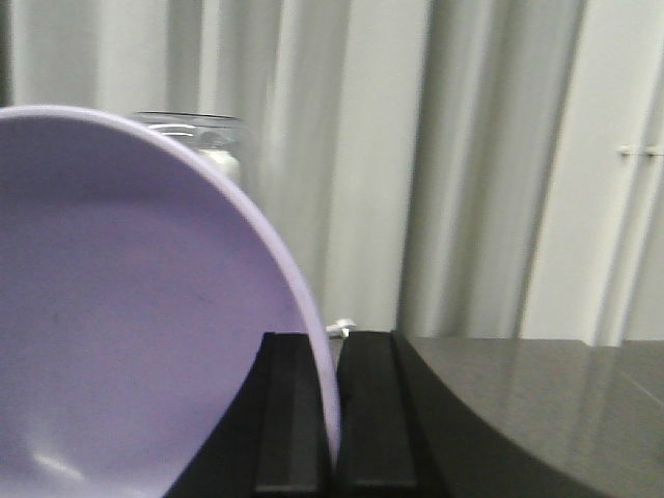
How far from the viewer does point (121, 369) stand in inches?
6.60

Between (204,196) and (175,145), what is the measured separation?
22 millimetres

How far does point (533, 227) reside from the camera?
0.895 metres

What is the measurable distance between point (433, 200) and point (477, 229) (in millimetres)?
102

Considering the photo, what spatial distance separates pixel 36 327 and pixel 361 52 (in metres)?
0.746

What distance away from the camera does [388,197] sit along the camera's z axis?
0.858 meters

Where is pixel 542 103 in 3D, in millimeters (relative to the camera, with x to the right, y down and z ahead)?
(342, -212, 846)

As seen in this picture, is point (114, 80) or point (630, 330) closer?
point (114, 80)

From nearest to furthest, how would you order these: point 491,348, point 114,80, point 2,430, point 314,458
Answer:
1. point 314,458
2. point 2,430
3. point 114,80
4. point 491,348

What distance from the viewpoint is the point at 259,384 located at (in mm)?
92

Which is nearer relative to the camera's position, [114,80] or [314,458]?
[314,458]

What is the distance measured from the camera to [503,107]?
852 millimetres

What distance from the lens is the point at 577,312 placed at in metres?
0.937

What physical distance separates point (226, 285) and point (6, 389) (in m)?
0.075

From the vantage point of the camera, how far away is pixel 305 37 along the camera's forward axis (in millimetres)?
790

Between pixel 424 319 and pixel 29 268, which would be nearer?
pixel 29 268

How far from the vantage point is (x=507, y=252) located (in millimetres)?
909

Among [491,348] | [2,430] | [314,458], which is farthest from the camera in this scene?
[491,348]

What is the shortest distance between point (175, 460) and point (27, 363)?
0.182 feet

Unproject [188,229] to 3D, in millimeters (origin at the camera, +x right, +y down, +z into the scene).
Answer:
(-42, -1, 149)

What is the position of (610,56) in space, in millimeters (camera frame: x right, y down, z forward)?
(440, -280, 823)

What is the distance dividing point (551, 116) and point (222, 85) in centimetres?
53.3

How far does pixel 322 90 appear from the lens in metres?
0.825
